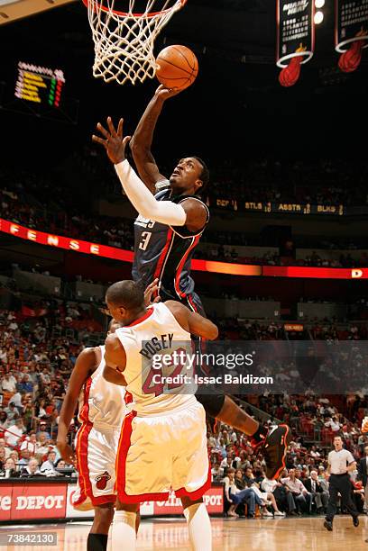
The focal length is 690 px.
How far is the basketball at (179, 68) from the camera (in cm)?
477.3
